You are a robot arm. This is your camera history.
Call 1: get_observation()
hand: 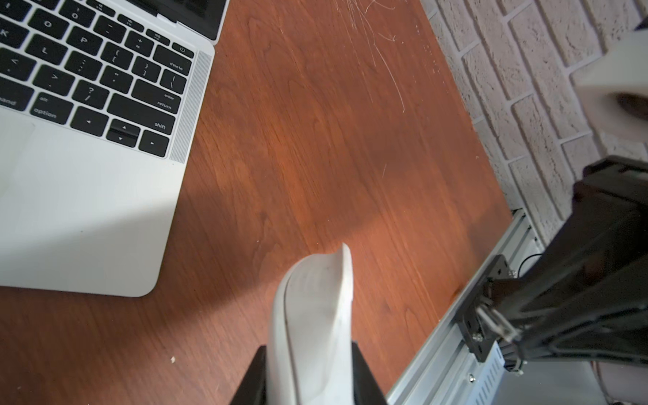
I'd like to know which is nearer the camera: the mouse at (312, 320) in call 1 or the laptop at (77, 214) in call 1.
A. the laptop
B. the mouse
B. the mouse

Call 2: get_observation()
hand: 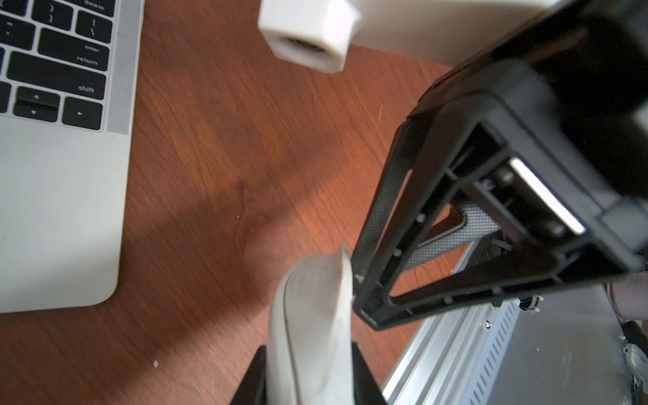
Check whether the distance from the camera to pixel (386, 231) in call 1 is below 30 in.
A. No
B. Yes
B. Yes

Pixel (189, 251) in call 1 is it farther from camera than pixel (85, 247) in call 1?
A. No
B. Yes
B. Yes

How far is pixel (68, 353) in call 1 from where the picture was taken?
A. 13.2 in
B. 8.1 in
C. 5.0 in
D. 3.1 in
C. 5.0 in

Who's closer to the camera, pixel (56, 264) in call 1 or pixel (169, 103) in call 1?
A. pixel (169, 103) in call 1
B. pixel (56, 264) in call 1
B. pixel (56, 264) in call 1

